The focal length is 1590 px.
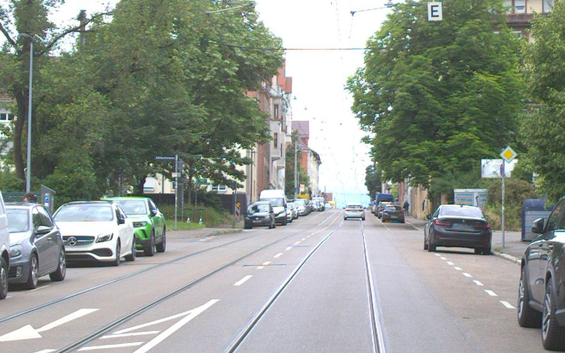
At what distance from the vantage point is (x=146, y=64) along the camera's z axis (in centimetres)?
7194

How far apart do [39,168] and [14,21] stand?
6961 mm

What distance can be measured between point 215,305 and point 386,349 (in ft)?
20.5

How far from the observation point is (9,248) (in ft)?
76.6

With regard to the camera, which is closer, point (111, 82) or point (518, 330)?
point (518, 330)

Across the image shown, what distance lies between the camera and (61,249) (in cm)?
2771

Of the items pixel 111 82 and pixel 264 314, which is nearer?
pixel 264 314

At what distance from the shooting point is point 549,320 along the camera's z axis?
1910 centimetres

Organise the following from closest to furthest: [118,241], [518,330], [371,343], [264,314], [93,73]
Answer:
[371,343], [518,330], [264,314], [118,241], [93,73]

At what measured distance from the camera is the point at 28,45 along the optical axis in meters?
67.8

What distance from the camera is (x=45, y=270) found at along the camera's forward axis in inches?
1048

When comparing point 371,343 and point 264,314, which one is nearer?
point 371,343

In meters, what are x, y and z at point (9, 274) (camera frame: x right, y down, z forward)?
(-4.04, 1.44, 23.50)

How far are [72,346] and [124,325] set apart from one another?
283 cm

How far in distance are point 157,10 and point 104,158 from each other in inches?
304

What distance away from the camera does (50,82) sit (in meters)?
73.2

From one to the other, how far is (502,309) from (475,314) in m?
1.19

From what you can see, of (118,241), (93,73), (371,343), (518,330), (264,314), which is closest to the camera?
(371,343)

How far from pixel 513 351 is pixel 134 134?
56394 mm

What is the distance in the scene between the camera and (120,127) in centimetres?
7068

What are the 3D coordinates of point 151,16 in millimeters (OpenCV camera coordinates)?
(-5558, -6712, 67505)

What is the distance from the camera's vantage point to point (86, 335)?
17.0m

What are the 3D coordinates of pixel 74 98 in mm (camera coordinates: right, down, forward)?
(-9405, -3503, 71994)
